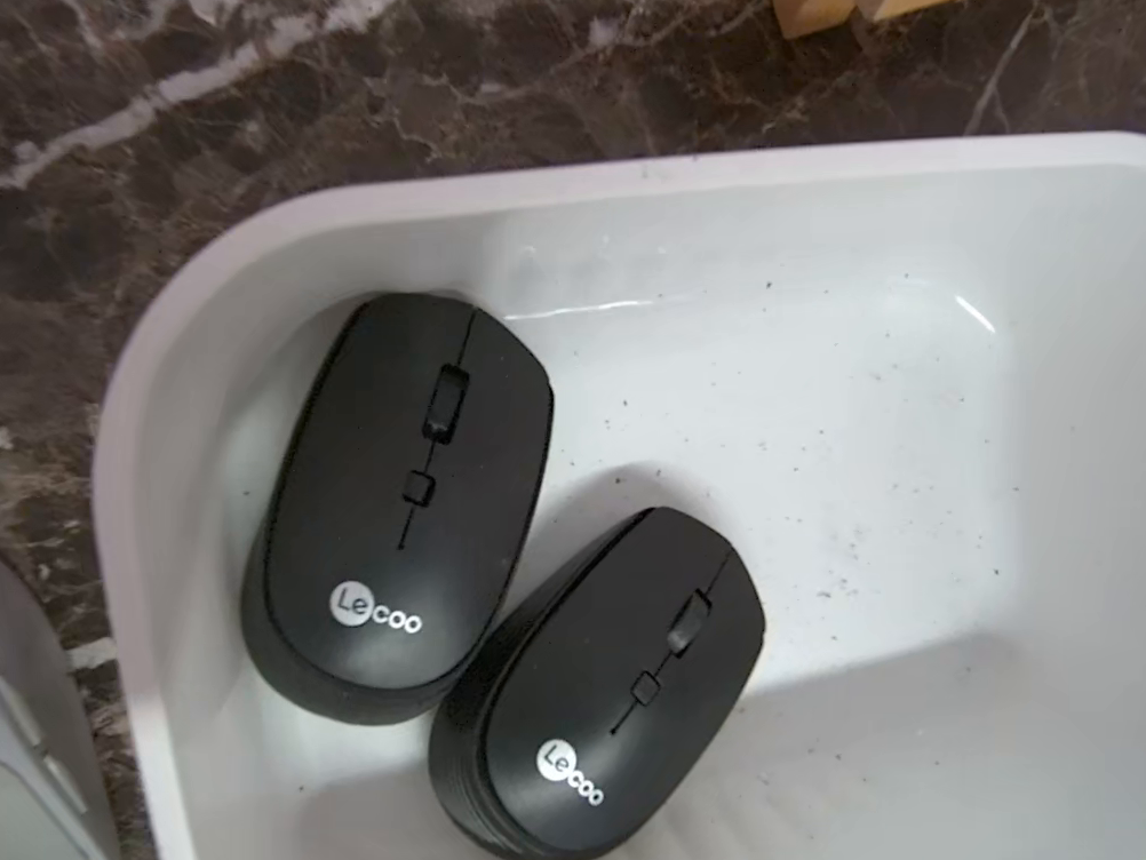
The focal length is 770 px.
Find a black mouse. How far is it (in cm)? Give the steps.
Position in the image: (384, 552)
Edges: (327, 716), (472, 306)
Apparent span = sqrt((472 - 327)^2 + (716 - 306)^2) = 435 px
Real span: about 9.4 cm
Distance = focal length * real span / apparent span = 770 * 9.4 / 435 = 16.6 cm
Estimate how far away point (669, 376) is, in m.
0.206
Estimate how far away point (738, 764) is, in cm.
22.8
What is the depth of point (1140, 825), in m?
0.193
